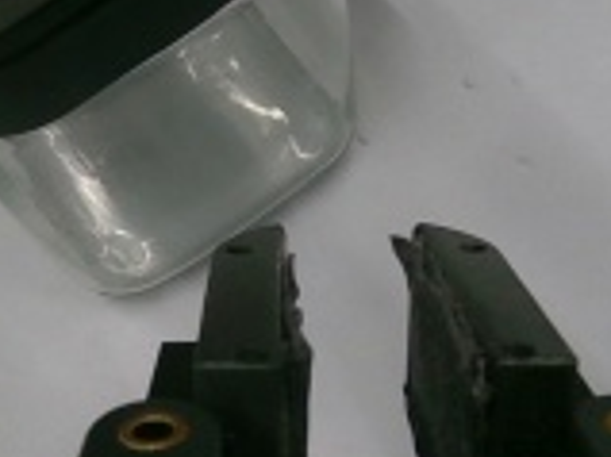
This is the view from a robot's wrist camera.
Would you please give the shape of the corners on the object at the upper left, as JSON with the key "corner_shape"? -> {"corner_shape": "rounded"}
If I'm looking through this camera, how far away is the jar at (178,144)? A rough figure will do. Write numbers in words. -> One hundred thirty-seven millimetres.
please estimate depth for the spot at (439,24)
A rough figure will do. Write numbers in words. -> One hundred ninety-seven millimetres.
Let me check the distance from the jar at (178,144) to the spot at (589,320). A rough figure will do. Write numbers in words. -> Eighty-six millimetres.
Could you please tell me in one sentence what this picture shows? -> Two black gripper jaws with worn inner pads are open above a pale surface, beside a clear, shiny object with a dark part that is cut off at the upper left.
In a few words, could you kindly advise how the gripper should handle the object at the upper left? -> Grip it gently and steadily.
